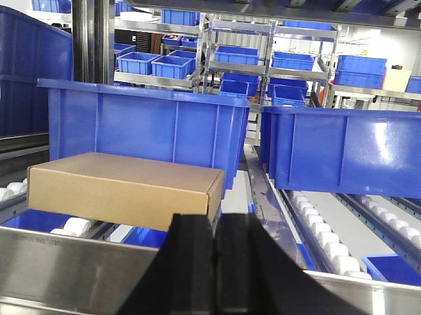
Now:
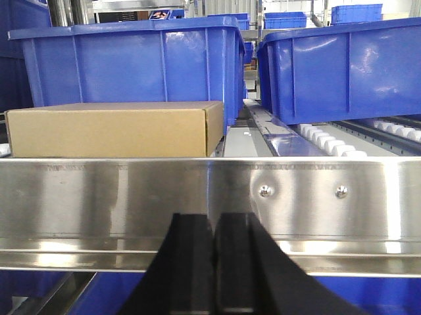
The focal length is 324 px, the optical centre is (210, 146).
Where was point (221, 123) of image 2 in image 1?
[221, 192]
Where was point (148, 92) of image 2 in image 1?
[157, 149]
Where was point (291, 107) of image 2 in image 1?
[287, 174]
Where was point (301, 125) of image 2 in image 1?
[294, 192]
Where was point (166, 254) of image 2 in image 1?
on the gripper
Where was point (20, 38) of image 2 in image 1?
[48, 86]
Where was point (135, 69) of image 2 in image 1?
[148, 128]
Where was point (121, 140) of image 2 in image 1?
[129, 209]
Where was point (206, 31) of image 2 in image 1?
[218, 107]
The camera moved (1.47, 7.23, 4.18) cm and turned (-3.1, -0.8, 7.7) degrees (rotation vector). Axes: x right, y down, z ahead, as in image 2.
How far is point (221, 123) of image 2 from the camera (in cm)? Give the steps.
In image 1: (221, 192)
Lens distortion: small
Without the rotation = (221, 192) rotated by (3.1, 0.8, -7.7) degrees = (230, 172)
Disparity in y = 172 - 123 = 49 px
Pixels from centre = 172 - 146 = 26 px
Depth = (focal length · move down - pixels from centre · move ahead) / disparity = (324 · 7.23 - 26 · 4.18) / 49 = (2342.52 - 108.68) / 49 = 2233.84 / 49 = 45.6 cm
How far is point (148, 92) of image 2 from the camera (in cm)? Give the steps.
In image 1: (157, 149)
Lens distortion: small
Without the rotation = (157, 149) rotated by (3.1, 0.8, -7.7) degrees = (161, 138)
Disparity in y = 138 - 92 = 46 px
Pixels from centre = 138 - 146 = -8 px
Depth = (focal length · move down - pixels from centre · move ahead) / disparity = (324 · 7.23 - (-8) · 4.18) / 46 = (2342.52 - (-33.44)) / 46 = 2375.96 / 46 = 51.7 cm
